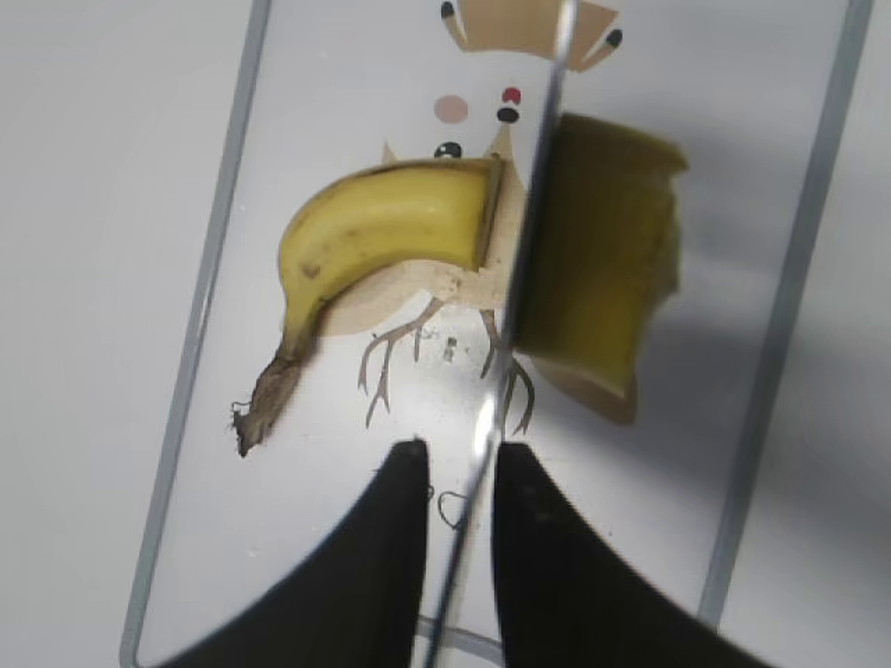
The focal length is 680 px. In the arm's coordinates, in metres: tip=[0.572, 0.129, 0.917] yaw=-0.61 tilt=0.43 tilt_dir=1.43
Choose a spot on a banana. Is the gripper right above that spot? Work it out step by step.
Banana: pixel (382, 216)
Where the gripper would land: (530, 407)
Gap right in the picture ≈ -0.048 m
Gap up in the picture ≈ 0.067 m
Picture right, in the arm's axes = (cos(yaw), sin(yaw)) = (cos(-0.61), sin(-0.61)) = (0.820, -0.573)
Picture up, in the arm's axes = (-sin(yaw), cos(yaw)) = (0.573, 0.820)
Move = gap right × picture right + gap up × picture up = -0.048 × (0.820, -0.573) + 0.067 × (0.573, 0.820) = (-0.001, 0.082) m
Target = tip + move = (0.572, 0.129) + (-0.001, 0.082) = (0.571, 0.211) m
Length of the move = √((-0.001)² + 0.082²) = 0.082 m
Lined up (within 0.02 m)? 0.082 ≥ 0.02, so no
